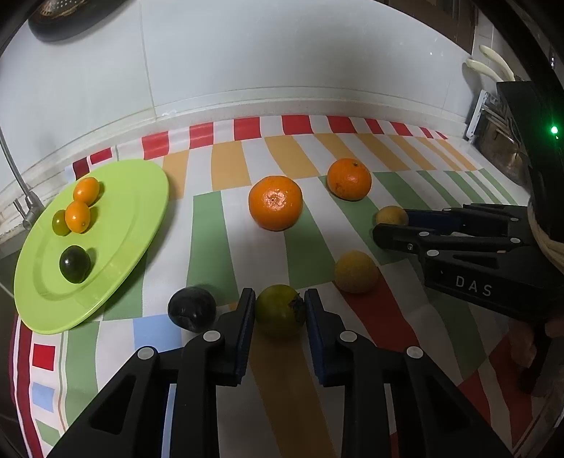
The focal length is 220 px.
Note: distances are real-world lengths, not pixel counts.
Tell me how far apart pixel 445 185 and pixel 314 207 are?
202 mm

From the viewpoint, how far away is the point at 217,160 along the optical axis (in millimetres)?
244

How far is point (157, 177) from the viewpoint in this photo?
190mm

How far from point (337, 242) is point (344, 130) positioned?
0.755ft

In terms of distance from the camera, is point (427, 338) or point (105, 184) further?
point (105, 184)

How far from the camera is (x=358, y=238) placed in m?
0.17

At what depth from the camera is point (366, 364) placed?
0.06 meters

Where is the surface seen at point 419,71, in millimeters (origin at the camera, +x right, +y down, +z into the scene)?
(271, -315, 293)

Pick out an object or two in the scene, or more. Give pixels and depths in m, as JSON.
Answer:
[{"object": "dark plum", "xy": [192, 308], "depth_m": 0.105}, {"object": "green plate", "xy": [137, 217], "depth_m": 0.164}, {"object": "white tiled wall", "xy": [282, 58], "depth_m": 0.250}, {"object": "yellow-green fruit", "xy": [280, 309], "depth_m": 0.102}]

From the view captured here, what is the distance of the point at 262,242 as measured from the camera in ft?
0.54

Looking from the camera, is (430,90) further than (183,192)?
Yes

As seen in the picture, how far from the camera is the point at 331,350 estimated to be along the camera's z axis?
0.07m

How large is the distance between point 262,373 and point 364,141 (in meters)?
0.32

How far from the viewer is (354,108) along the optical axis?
1.056ft

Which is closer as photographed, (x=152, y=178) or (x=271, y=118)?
(x=152, y=178)

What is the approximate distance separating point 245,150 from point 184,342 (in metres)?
0.22

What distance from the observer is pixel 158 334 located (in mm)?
111

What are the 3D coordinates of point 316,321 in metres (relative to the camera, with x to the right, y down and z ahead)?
(0.014, 0.038, 0.085)
